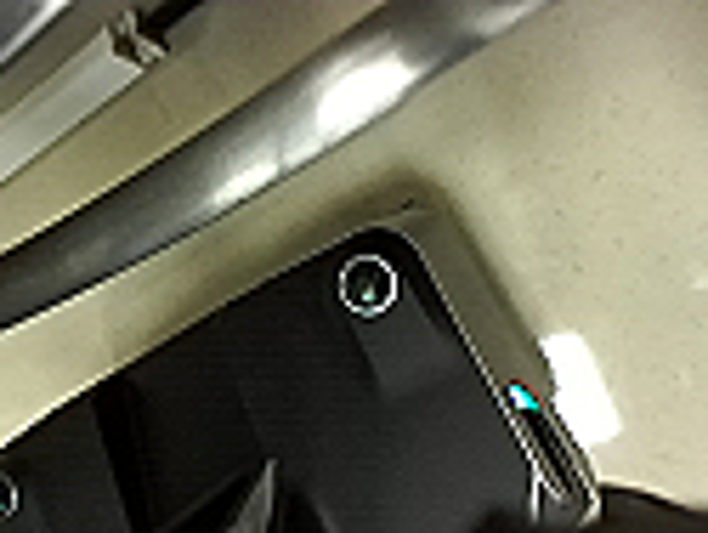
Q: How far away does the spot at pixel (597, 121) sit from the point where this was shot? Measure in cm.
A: approx. 65.8 cm
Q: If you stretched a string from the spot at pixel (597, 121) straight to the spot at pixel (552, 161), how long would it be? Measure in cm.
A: approx. 7.3 cm
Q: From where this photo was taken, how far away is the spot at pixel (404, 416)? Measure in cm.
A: approx. 44.6 cm
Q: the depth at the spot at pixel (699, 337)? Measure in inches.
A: approx. 24.8 in
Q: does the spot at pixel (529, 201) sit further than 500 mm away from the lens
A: yep
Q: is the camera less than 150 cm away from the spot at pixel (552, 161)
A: yep
